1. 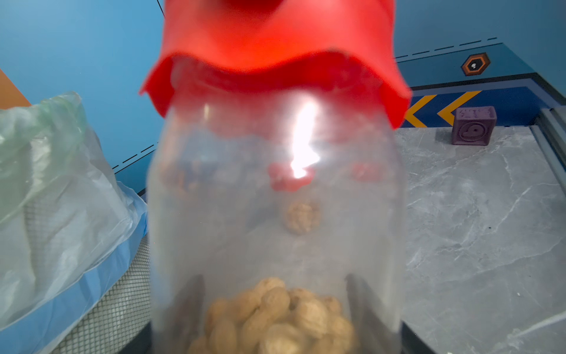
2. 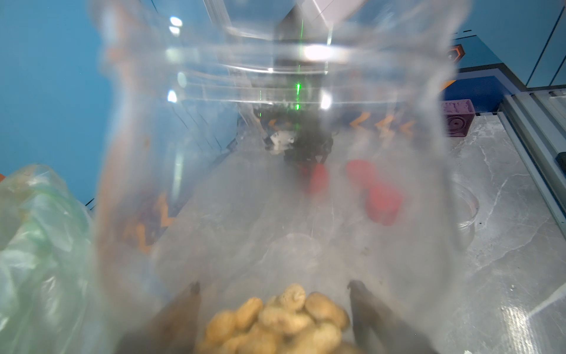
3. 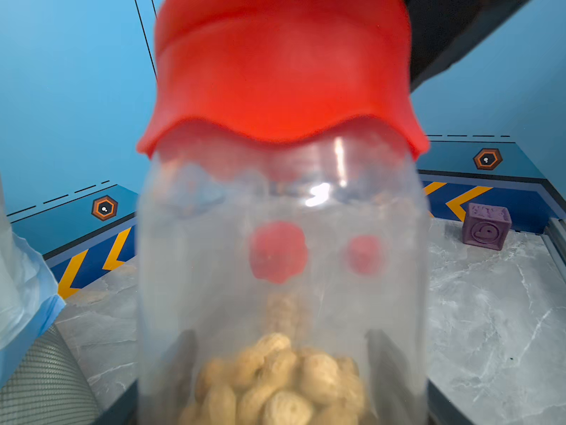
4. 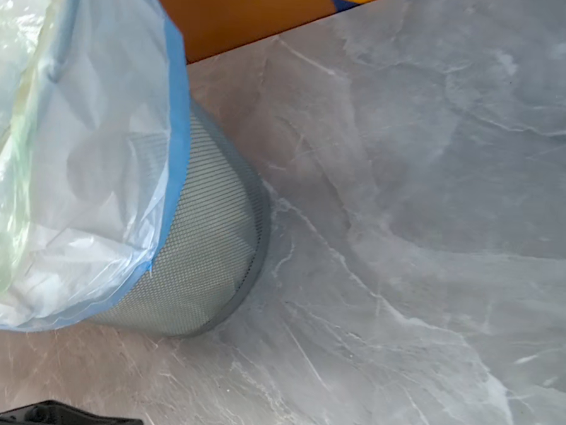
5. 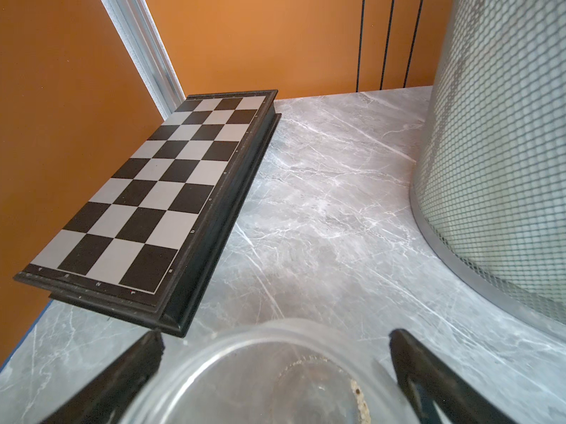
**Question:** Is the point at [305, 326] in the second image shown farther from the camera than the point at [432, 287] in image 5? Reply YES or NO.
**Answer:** NO

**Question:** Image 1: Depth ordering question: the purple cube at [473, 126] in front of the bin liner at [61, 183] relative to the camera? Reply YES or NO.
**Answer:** NO

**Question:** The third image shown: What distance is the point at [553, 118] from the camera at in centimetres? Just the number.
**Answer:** 42.1

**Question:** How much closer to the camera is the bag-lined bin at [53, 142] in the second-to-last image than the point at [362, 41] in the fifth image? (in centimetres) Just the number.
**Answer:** 16.7

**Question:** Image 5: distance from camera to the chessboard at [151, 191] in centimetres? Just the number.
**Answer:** 24.7

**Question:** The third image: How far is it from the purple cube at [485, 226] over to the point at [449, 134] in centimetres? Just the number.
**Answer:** 20.9

